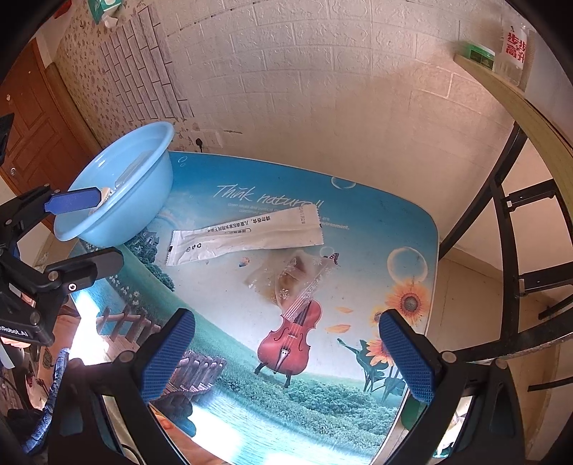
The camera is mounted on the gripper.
Give the depth of the point at 431,332 relative to the camera. Report lengths in m. 0.634
is the point at 227,224 further away than 0.1 m from cam Yes.
Is the point at 315,162 more distant from the camera than 0.99 m? No.
How much distance separates the camera from the point at 263,224 (m)? 0.241
For this image, determine the depth of the point at 350,311. Report lengths in m. 0.194
What is the depth value of the point at 272,61 (m)? 0.447
